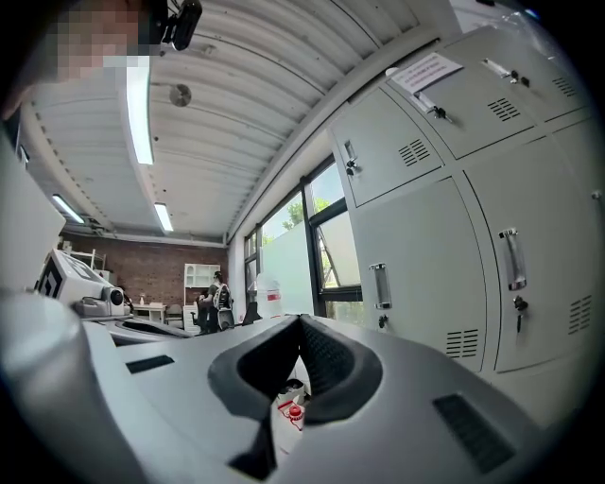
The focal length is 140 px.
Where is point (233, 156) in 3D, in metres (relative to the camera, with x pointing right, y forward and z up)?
(-0.937, 1.656, 1.194)

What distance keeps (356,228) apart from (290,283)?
69.08 inches

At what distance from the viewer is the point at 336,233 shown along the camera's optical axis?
148.5 cm

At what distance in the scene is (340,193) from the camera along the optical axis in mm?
1441

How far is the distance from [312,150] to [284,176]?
1.713 ft

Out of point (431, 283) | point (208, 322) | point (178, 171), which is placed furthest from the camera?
point (208, 322)

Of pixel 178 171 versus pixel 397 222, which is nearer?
pixel 397 222

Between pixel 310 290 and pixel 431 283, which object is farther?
pixel 310 290

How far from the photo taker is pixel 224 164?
1741 millimetres

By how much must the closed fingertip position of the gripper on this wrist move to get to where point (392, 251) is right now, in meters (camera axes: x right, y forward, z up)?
(0.222, 0.199, 0.035)

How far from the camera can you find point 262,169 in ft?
6.579

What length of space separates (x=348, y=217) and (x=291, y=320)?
1382mm

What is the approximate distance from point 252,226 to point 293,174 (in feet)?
5.848

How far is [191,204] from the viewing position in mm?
2396

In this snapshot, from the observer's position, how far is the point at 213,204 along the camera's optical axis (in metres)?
2.566

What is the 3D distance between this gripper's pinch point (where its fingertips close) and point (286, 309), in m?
2.184

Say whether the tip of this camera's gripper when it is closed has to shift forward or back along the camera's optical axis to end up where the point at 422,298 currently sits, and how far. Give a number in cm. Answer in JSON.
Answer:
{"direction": "forward", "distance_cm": 13.2}

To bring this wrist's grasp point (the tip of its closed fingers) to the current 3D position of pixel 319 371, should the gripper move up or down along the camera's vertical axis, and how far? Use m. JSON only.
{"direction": "down", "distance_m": 0.029}

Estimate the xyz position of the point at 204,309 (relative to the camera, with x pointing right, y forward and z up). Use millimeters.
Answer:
(-2028, 2494, -1364)

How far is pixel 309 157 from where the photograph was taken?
1.538 meters

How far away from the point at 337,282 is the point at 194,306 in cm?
347.8

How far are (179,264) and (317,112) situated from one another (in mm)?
4459

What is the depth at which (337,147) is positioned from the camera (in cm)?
48.1

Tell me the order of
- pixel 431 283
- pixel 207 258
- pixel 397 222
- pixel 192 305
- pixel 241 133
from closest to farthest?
pixel 431 283 → pixel 397 222 → pixel 241 133 → pixel 192 305 → pixel 207 258

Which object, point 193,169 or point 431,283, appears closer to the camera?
point 431,283

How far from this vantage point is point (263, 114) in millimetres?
1208

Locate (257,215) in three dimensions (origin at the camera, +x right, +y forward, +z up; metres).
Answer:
(-0.870, 2.701, 0.571)
